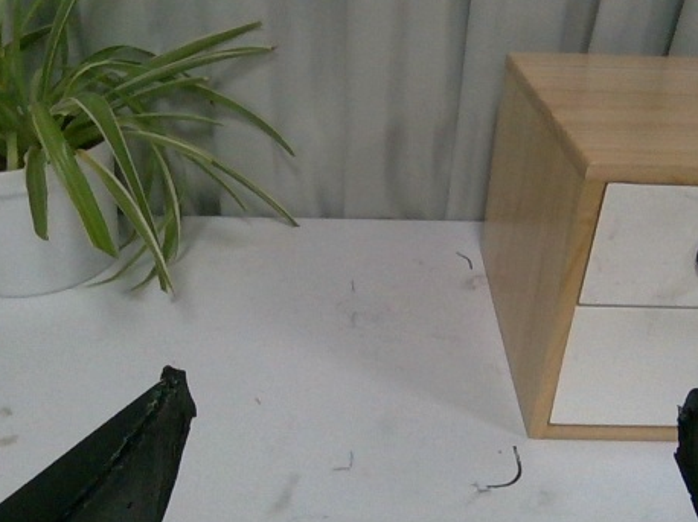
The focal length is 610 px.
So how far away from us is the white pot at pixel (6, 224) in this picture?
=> 0.51 m
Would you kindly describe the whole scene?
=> A leafy green plant in a white pot stands at the left of a white, slightly marked surface, and a light wooden unit with white drawer fronts stands at the right. A pale grey curtain hangs behind them. Two dark gripper tips reach in from the lower left and right edges, and a few small dark strands are scattered on the surface.
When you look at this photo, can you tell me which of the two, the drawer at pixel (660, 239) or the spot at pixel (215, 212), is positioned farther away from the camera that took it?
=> the spot at pixel (215, 212)
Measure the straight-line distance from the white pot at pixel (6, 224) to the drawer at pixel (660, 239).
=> 0.49 m
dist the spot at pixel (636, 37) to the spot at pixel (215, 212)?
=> 0.48 m
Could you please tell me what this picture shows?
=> It shows a white surface with a potted plant on one side and a small wooden cabinet on the other, with dark gripper tips in the foreground.
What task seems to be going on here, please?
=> No clear task can be made out, as the gripper isn't visibly holding anything.
